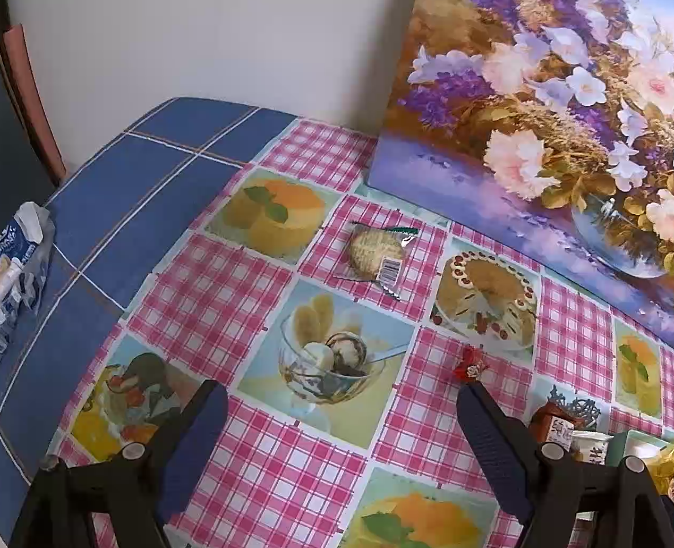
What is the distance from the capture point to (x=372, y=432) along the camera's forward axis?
9.01 inches

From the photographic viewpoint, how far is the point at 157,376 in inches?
9.41

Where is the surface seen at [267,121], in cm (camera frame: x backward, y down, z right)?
(-45.7, -23.6, -10.7)

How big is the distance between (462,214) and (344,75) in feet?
0.834

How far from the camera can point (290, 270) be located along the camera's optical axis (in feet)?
1.003

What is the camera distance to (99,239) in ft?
1.037

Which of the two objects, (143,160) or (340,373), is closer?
(340,373)

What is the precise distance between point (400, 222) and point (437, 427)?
214 millimetres

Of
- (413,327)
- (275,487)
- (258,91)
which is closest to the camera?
(275,487)

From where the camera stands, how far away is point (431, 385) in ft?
0.829

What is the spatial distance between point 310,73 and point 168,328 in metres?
0.391

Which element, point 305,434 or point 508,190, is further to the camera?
point 508,190

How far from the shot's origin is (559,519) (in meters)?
0.042

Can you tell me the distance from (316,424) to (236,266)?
16.5 centimetres

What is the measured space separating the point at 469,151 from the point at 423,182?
0.065 meters

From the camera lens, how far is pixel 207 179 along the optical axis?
0.375m

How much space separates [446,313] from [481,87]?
9.00 inches

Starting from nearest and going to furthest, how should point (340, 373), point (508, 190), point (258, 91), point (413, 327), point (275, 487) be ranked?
point (275, 487) → point (340, 373) → point (413, 327) → point (508, 190) → point (258, 91)

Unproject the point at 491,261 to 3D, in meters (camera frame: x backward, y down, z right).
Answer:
(-0.330, -0.015, 0.169)

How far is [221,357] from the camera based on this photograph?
0.254 meters

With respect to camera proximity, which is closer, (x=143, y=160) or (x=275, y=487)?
(x=275, y=487)

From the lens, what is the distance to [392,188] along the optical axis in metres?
0.369

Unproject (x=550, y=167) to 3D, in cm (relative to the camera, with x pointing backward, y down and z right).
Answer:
(-27.3, -11.4, 22.0)
